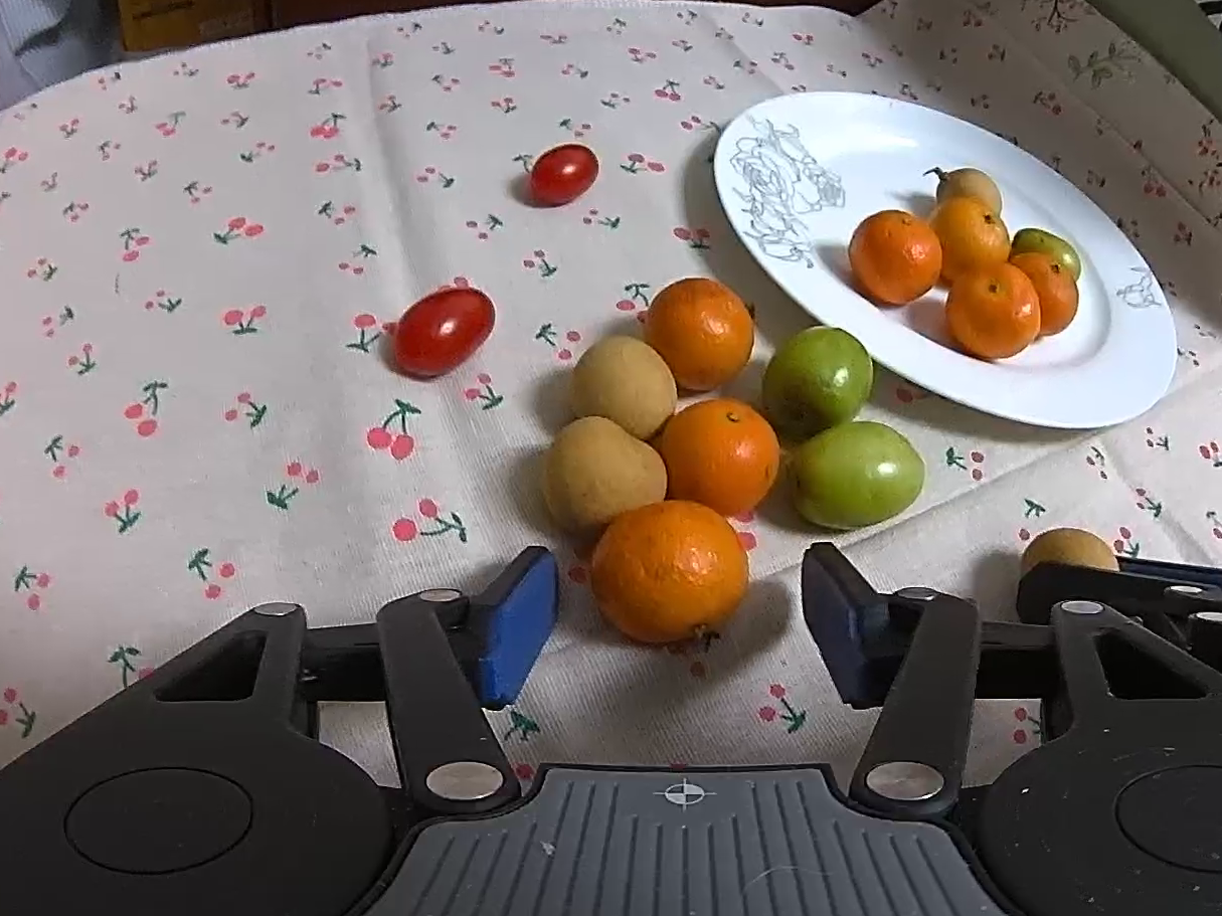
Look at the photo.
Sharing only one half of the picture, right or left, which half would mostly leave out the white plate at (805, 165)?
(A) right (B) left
(B)
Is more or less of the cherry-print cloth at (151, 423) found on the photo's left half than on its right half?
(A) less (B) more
(B)
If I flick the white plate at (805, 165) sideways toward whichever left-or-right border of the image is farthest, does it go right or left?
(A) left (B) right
(A)
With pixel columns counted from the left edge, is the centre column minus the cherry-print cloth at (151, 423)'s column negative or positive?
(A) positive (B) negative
(A)
